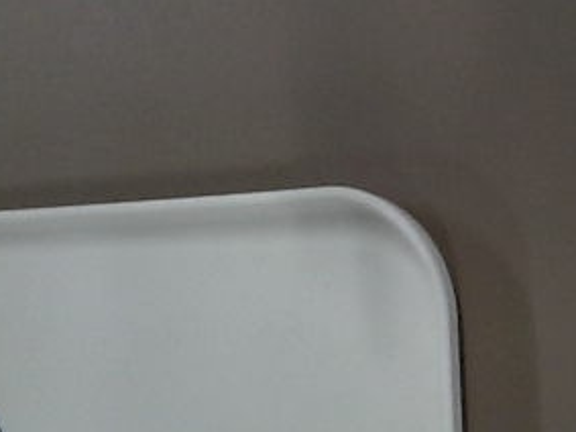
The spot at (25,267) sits 383 millimetres from the camera.
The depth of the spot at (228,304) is 318 millimetres.
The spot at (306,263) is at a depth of 297 millimetres.
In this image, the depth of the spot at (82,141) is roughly 364 millimetres.
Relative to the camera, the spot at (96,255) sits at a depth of 357 millimetres.
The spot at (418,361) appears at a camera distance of 272 millimetres.
